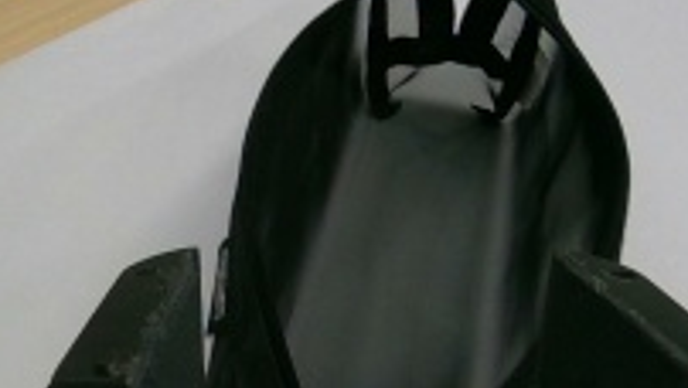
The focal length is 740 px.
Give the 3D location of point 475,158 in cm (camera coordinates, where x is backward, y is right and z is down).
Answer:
(-29.1, 5.0, -1.3)

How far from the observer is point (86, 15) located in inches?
14.96

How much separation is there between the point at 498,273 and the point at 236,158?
0.355 feet

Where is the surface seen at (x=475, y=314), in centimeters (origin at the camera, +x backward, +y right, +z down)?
(-24.3, 4.3, 4.0)

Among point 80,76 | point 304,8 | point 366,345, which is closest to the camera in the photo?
point 366,345

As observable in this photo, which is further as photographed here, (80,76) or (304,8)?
(304,8)

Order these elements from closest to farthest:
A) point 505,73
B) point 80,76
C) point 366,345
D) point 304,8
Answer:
point 366,345, point 505,73, point 80,76, point 304,8

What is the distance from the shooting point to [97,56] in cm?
32.3

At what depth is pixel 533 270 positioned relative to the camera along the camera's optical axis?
0.813 ft

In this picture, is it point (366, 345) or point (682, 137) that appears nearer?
point (366, 345)

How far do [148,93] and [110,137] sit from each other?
28 millimetres

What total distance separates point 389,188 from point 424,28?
0.062m

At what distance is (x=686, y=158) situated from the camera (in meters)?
0.296

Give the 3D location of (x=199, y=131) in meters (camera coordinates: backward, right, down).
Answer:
(-0.296, -0.058, -0.025)

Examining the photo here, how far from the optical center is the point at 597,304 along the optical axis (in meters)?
0.088

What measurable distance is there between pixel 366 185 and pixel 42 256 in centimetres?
11.9

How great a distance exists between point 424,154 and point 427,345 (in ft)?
0.279

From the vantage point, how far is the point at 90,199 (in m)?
0.269

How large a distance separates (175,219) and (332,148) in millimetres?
63

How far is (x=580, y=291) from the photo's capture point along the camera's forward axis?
9.2 centimetres

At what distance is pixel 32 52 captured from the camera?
12.70 inches

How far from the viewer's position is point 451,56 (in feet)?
0.947
